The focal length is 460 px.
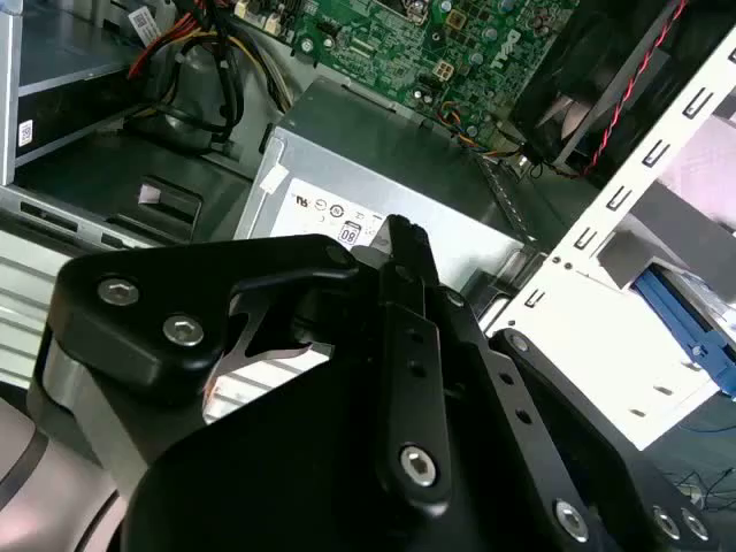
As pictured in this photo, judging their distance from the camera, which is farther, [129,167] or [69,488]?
[69,488]

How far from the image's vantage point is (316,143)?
0.204m

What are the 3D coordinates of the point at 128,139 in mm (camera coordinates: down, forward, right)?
(-99, 335, -177)

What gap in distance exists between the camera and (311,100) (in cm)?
26.1

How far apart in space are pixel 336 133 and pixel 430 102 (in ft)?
0.405

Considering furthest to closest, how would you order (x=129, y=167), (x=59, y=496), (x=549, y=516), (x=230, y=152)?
(x=59, y=496), (x=230, y=152), (x=129, y=167), (x=549, y=516)

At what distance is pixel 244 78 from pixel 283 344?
27.5 centimetres

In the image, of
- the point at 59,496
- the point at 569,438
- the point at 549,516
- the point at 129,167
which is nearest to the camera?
the point at 549,516

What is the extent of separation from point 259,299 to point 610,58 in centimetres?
19.2

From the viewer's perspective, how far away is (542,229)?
0.800 ft

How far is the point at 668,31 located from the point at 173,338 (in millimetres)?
208

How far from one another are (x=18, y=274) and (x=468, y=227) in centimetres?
23.1

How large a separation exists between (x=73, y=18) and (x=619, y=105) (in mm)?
335

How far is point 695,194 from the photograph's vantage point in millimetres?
364

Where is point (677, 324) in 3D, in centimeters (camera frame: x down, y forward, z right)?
(3.6, 31.6, 21.9)

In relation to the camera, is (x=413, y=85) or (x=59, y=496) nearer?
(x=413, y=85)

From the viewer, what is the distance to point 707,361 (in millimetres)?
284

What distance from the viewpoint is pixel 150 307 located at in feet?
0.245

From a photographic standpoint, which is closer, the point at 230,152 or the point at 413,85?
the point at 413,85

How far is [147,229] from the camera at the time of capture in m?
0.226

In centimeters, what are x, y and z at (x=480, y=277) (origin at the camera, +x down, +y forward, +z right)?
(0.2, 23.5, 5.8)

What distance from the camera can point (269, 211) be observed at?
22.0 centimetres

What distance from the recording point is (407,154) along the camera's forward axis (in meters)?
0.260
